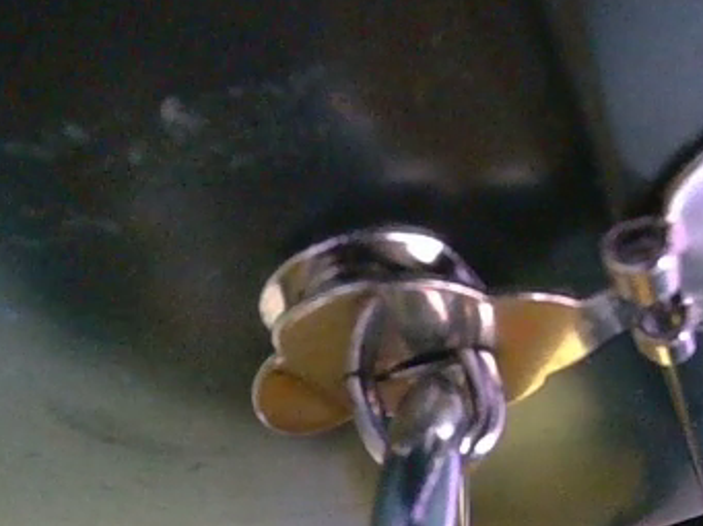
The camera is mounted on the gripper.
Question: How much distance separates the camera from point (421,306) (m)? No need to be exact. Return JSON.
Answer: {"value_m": 0.06}

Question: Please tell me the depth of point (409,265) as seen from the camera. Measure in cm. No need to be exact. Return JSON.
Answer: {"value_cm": 6}

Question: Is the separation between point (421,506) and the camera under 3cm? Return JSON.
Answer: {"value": false}

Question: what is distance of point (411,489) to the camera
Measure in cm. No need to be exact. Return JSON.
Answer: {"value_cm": 6}

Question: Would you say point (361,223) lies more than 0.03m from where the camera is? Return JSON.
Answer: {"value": true}

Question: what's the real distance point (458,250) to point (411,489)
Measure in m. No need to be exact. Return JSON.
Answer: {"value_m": 0.02}

